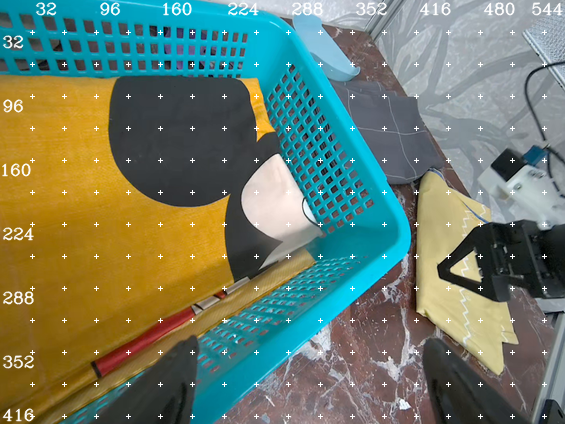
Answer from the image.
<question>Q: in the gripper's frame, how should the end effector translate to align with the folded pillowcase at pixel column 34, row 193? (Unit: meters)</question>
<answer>I'd say 0.188 m left and 0.012 m up.</answer>
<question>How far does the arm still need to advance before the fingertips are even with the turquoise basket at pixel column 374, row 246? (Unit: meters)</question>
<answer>It's 0.132 m.</answer>
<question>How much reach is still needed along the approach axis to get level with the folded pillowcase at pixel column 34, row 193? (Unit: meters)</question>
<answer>About 0.101 m, forward only.</answer>
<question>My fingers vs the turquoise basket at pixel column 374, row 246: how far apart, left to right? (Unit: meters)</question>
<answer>About 0.059 m right.</answer>
